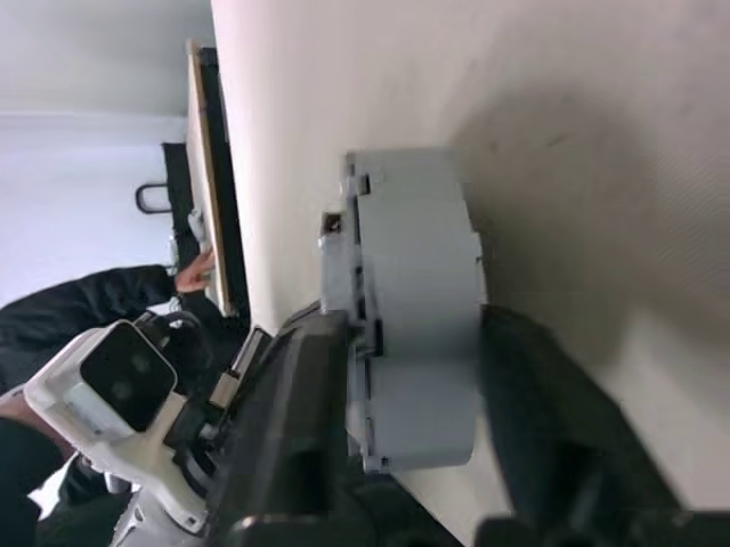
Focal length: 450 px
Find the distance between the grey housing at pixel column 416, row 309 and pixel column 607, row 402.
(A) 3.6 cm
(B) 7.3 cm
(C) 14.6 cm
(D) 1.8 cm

(A) 3.6 cm

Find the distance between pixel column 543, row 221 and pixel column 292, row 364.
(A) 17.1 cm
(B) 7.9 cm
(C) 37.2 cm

(B) 7.9 cm

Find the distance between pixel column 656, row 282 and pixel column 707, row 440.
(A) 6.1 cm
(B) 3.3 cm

(B) 3.3 cm

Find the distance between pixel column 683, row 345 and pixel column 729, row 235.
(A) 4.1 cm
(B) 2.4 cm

(B) 2.4 cm

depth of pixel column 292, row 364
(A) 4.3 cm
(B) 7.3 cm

(B) 7.3 cm

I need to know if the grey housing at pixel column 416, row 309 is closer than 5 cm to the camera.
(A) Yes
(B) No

(B) No

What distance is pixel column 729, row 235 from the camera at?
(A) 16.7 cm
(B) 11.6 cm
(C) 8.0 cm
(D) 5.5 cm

(C) 8.0 cm

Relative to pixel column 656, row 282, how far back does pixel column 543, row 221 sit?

2.4 cm

